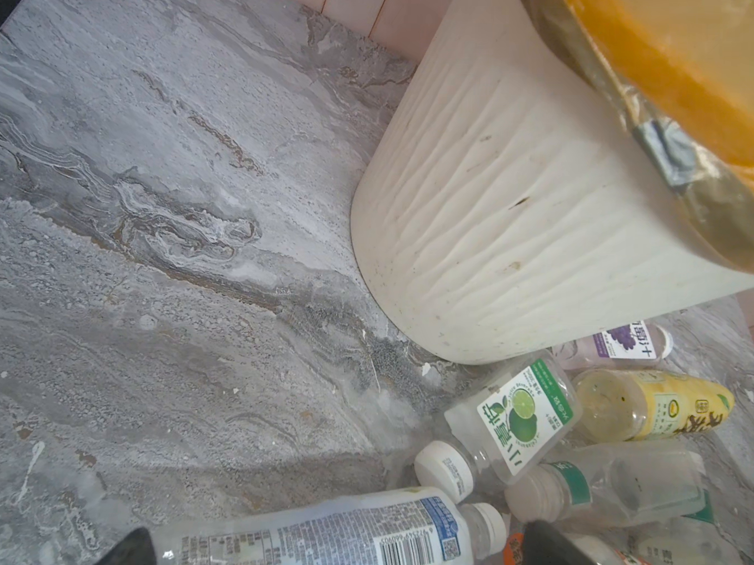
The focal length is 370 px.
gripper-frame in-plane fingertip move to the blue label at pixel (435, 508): 2 inches right / 4 inches down.
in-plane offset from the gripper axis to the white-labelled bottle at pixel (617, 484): 9 inches right / 6 inches down.
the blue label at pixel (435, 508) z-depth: 9 inches.
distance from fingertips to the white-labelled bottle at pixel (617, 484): 12 inches.
